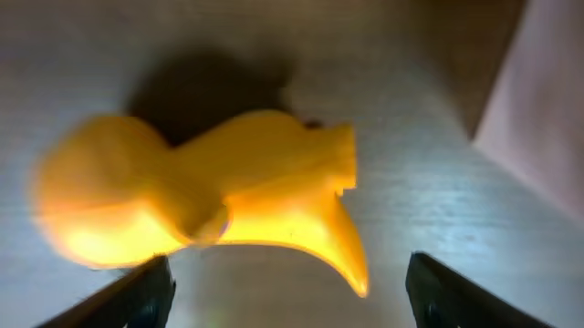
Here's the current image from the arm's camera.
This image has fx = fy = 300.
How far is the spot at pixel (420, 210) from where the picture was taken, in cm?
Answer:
18.6 cm.
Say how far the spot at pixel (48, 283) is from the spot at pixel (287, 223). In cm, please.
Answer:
22.2 cm.
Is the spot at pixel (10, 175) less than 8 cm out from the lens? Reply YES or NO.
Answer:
NO.
